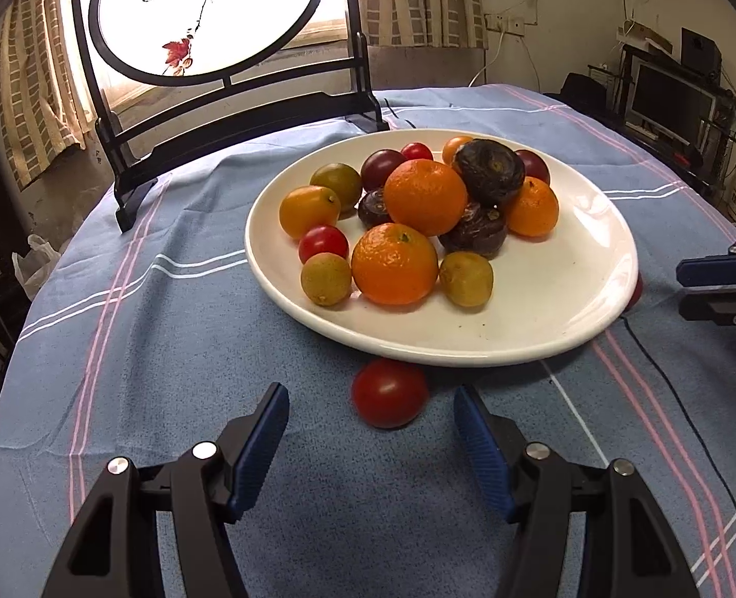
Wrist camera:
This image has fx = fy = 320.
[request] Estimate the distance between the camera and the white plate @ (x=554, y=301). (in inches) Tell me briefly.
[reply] Maybe 6.0 inches.
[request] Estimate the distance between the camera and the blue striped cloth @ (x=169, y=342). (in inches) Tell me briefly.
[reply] Maybe 6.4 inches.
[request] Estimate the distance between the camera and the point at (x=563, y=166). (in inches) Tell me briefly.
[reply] Maybe 8.4 inches.
